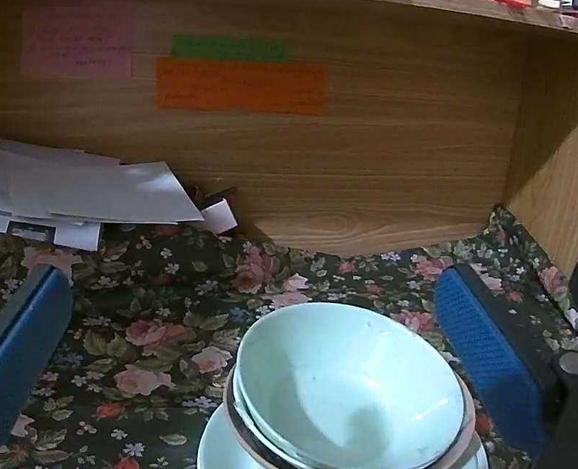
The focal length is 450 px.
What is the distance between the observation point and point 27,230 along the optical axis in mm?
339

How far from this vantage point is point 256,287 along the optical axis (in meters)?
0.54

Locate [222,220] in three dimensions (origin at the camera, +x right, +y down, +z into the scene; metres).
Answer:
(-0.075, -0.016, 0.500)

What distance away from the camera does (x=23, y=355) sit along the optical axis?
77 mm

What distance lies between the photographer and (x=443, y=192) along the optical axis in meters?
0.63

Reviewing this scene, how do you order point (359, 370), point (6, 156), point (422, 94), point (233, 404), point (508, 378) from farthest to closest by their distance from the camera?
point (422, 94) > point (6, 156) > point (359, 370) > point (233, 404) > point (508, 378)

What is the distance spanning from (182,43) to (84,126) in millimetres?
159

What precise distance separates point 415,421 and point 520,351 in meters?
0.23

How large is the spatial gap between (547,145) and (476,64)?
156 mm

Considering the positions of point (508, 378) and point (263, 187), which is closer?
point (508, 378)

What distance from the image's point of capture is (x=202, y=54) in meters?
0.48

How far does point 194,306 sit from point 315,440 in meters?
0.25

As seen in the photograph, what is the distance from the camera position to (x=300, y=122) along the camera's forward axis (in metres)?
0.55

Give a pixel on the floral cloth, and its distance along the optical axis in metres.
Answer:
[123, 363], 0.379 metres

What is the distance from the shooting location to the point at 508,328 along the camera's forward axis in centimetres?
8.3

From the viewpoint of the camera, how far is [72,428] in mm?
293

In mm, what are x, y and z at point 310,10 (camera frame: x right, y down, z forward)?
(29, -265, 484)

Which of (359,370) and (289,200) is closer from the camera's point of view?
(359,370)
